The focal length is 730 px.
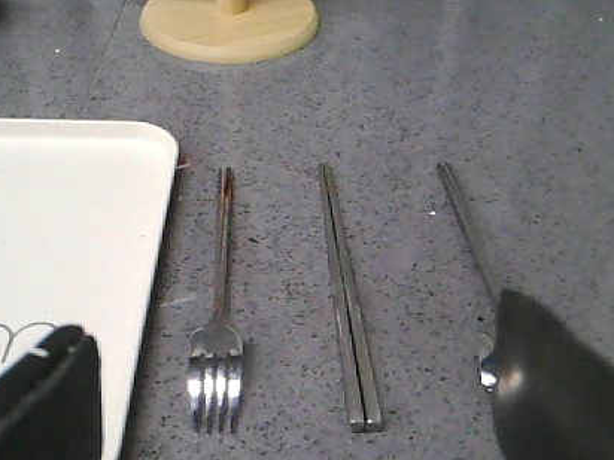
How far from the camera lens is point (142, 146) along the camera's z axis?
0.459 m

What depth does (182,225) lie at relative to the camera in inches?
16.18

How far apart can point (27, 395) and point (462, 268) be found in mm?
325

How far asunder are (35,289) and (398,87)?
11.61 inches

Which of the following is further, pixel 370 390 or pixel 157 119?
pixel 157 119

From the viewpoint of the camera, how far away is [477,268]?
0.395m

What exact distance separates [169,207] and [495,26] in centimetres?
34.9

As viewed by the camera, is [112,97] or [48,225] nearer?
[48,225]

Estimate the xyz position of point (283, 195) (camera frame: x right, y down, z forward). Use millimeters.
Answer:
(-14, -20, 434)

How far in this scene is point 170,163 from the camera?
43.9cm

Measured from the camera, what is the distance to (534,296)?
37.3 cm

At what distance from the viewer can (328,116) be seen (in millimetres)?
502

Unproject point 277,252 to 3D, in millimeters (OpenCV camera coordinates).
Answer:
(-16, 12, 398)

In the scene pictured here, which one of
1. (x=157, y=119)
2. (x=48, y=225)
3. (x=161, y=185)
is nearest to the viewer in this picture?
(x=48, y=225)

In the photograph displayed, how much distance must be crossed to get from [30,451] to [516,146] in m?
0.434

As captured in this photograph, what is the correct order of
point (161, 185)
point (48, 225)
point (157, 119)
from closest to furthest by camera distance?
point (48, 225)
point (161, 185)
point (157, 119)

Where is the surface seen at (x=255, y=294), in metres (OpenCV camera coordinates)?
(-0.026, 0.032, 0.375)

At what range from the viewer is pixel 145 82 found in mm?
528

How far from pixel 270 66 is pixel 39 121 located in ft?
0.590

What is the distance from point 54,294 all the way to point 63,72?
0.231 meters

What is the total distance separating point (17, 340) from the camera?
344 mm

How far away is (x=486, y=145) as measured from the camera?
0.481 metres

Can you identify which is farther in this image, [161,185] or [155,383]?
[161,185]
